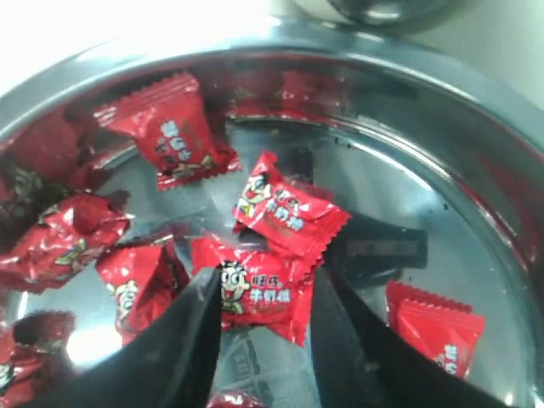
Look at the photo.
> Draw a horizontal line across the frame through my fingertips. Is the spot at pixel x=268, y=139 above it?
Yep
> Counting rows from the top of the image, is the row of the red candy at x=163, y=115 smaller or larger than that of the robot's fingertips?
Smaller
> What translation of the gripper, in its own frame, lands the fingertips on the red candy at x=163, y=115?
Left by 1.1 inches; up by 2.0 inches; forward by 0.4 inches
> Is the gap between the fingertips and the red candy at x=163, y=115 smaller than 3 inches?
Yep
